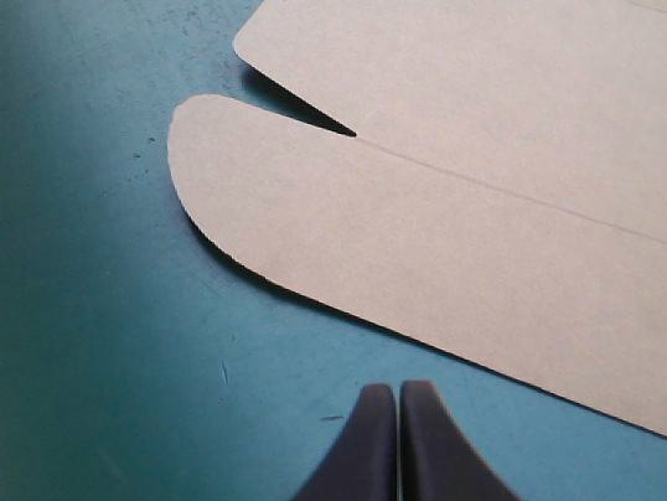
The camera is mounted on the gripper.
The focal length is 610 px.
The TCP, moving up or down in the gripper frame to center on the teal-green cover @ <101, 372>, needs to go 0.063 meters down.
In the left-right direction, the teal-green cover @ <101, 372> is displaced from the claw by 0.124 meters to the left.
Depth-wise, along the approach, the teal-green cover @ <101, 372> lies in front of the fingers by 0.130 meters.
